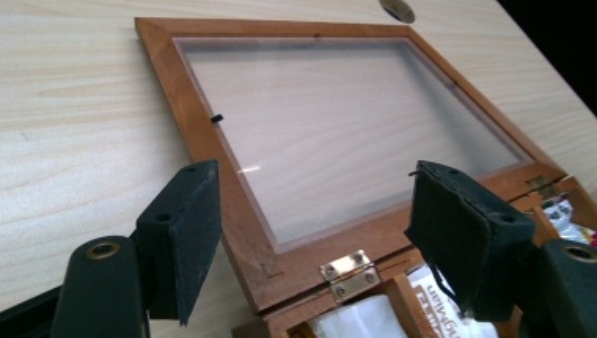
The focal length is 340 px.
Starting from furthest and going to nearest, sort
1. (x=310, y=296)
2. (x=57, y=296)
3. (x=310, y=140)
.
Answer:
(x=310, y=140)
(x=310, y=296)
(x=57, y=296)

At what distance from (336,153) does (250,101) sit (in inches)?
2.78

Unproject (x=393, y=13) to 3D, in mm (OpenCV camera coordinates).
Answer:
(106, -173, 381)

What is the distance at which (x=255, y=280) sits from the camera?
131 mm

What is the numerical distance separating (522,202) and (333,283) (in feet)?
0.488

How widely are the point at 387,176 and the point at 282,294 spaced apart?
0.147m

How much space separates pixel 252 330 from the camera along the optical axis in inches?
5.31

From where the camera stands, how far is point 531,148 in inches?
10.41

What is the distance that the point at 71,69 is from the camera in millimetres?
193

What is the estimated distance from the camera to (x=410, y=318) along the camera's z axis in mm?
146

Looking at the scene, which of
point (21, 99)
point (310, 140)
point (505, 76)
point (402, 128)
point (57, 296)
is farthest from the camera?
point (505, 76)

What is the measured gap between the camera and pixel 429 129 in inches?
11.86

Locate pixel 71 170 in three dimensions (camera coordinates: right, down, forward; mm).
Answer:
(-114, 1, 167)

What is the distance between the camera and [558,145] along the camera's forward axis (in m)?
0.382

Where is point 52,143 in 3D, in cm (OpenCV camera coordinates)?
(-12.5, -1.3, 16.9)

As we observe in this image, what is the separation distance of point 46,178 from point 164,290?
0.132 meters

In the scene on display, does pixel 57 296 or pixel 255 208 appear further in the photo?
pixel 255 208

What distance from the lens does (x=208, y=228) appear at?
0.087m

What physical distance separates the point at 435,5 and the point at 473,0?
10.2cm

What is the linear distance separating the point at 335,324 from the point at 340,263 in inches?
0.95

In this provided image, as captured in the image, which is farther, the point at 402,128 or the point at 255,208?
the point at 402,128

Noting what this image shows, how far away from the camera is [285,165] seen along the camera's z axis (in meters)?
0.220

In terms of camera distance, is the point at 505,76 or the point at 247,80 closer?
the point at 247,80
